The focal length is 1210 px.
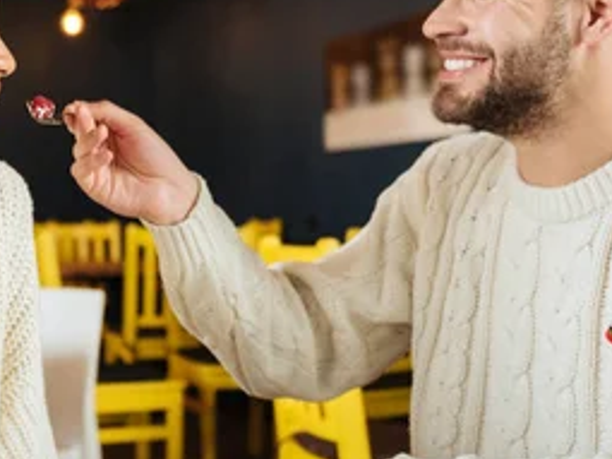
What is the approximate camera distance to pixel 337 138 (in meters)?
7.58

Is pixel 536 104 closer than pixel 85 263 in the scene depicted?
Yes

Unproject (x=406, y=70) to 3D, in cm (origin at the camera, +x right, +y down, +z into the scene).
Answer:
(54, -86, 665)

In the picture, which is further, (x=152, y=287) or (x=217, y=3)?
(x=217, y=3)

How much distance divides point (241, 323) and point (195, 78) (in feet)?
27.4

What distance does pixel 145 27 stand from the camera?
10.6m

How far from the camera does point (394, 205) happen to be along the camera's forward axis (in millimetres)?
1852

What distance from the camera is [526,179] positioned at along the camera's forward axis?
5.51 feet

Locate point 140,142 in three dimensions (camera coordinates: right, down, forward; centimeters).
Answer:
(-22, -12, 161)

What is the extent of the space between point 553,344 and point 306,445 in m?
1.80

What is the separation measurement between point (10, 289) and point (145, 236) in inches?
188

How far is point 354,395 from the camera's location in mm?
2969

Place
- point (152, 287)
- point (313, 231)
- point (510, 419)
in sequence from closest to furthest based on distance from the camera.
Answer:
point (510, 419)
point (152, 287)
point (313, 231)

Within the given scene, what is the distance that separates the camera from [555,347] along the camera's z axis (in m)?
1.57

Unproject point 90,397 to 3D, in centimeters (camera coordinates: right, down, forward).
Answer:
(-62, 49, 346)

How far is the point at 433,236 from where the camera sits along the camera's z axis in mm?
1756

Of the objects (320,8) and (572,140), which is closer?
(572,140)

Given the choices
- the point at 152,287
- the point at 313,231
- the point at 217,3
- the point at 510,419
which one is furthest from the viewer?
the point at 217,3

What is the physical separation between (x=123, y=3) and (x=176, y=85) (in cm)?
96

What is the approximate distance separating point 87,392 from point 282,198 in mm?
5094

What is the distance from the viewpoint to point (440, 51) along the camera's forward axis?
167 centimetres

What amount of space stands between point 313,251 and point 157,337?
233cm

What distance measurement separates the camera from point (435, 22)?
1.64 metres
